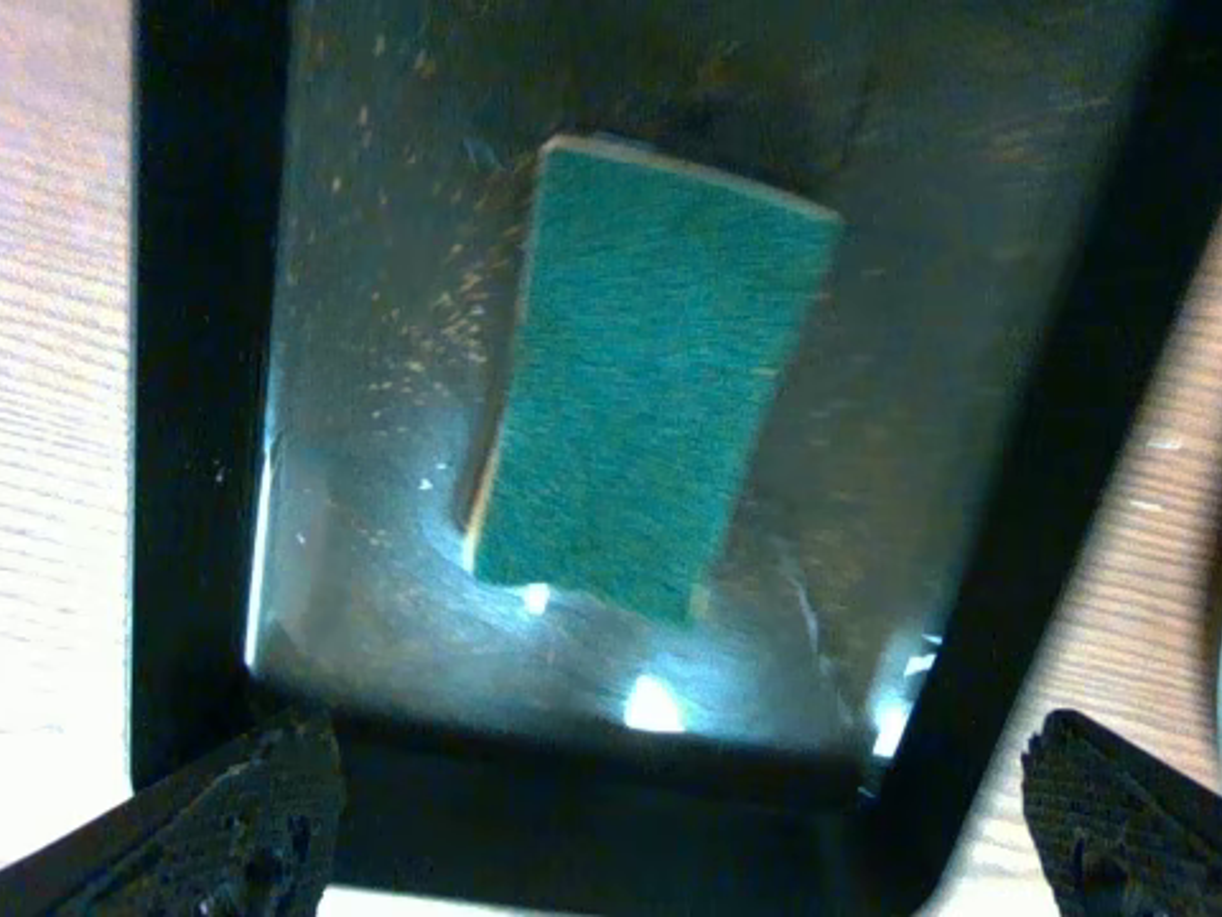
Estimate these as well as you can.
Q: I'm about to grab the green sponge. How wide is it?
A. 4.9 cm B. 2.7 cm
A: A.
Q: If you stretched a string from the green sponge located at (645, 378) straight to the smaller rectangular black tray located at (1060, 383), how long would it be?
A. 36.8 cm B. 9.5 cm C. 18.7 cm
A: B.
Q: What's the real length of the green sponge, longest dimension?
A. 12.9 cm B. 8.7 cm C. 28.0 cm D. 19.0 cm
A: B.
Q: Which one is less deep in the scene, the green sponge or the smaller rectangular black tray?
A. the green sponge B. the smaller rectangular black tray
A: A.
